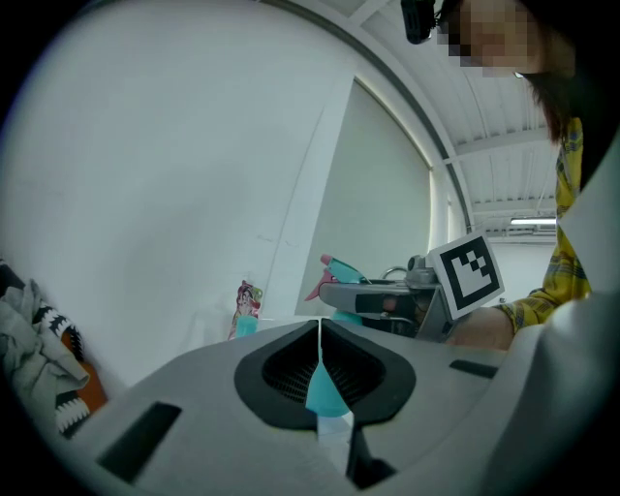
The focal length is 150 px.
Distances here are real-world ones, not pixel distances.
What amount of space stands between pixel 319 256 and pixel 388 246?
1.882 feet

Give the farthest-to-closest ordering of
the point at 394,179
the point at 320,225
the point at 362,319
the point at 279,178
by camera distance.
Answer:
the point at 394,179 → the point at 320,225 → the point at 279,178 → the point at 362,319

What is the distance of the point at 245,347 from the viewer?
0.226 feet

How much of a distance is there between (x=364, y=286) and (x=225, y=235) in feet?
1.002

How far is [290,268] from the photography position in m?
0.383

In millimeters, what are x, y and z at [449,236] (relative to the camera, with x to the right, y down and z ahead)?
(1598, -127, 1346)

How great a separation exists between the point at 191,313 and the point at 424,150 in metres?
2.379

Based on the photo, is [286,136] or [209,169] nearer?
[209,169]

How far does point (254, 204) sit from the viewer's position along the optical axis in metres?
0.335

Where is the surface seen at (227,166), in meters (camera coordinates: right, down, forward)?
(-0.209, -0.198, 0.298)

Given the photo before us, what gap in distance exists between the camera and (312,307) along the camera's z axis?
0.628m

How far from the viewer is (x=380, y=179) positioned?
0.887 meters

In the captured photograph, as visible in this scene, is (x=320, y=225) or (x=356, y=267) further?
(x=356, y=267)

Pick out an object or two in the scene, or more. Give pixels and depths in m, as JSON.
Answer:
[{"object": "bottle", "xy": [341, 274], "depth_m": 0.195}]

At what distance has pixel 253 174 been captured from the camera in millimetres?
331

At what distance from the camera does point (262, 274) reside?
0.346 m

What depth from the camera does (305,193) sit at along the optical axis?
40.4cm

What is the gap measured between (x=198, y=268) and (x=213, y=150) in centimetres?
28.5
